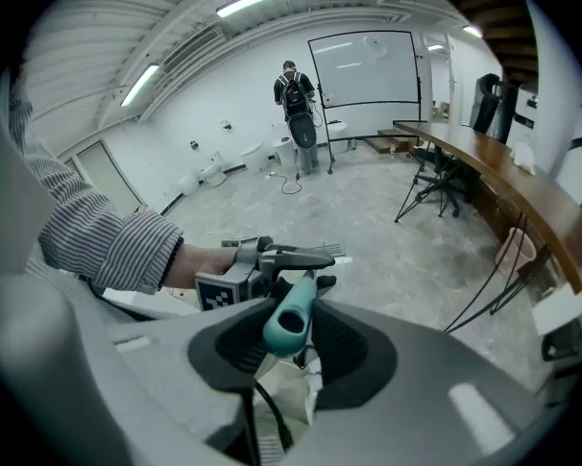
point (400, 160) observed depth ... 166.7 cm
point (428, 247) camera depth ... 79.1 cm
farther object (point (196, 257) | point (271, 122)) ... Point (271, 122)
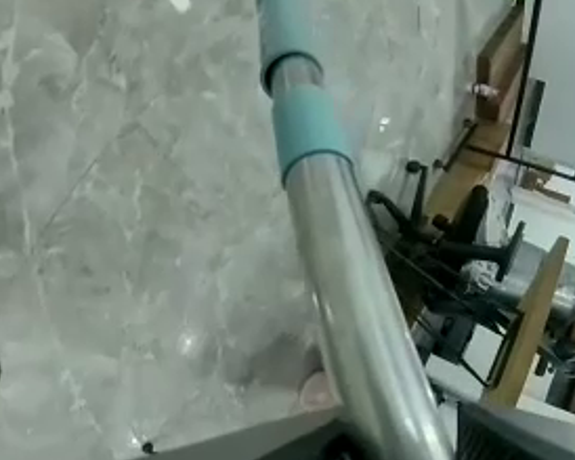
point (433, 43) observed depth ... 122.8 cm
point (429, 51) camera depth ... 123.6 cm
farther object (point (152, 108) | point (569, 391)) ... Point (569, 391)
